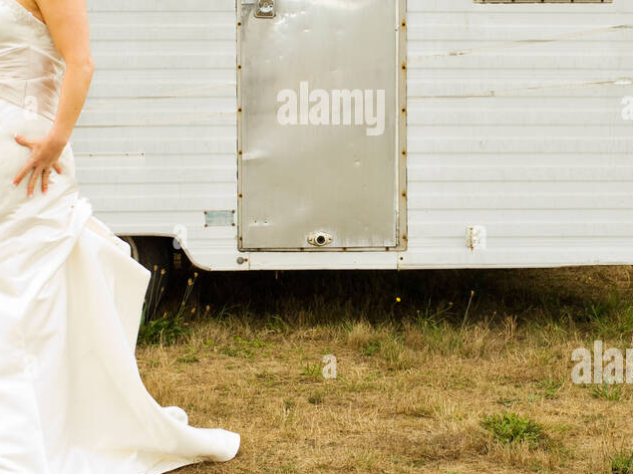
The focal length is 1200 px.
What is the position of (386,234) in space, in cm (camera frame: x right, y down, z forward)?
(35, -1, 599)

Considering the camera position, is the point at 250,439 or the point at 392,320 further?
the point at 392,320

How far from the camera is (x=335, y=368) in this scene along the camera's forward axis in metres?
5.69

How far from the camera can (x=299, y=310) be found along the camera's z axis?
21.7 feet

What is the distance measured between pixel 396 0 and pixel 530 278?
7.76ft

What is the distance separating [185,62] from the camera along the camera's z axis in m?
5.94

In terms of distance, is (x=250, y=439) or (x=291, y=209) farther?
(x=291, y=209)

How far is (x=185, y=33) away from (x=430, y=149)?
135 centimetres

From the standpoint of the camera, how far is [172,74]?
5952 mm

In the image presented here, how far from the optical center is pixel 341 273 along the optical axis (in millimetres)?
7378

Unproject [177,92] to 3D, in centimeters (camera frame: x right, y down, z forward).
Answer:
(-69, -72, 595)

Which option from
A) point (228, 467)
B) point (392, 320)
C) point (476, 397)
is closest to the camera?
point (228, 467)

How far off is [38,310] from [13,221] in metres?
0.30

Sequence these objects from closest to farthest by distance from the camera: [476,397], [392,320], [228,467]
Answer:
[228,467]
[476,397]
[392,320]

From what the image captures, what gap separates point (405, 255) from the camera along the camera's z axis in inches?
237

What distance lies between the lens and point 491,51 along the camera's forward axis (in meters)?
5.99

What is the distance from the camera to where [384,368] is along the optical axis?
18.7ft

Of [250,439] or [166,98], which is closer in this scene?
[250,439]

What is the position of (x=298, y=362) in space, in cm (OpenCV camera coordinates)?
(-9, 60, 581)

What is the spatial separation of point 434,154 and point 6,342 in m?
2.70

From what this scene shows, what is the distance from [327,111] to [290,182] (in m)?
0.40

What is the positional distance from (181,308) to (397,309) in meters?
1.20

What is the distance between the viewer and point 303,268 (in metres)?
5.92
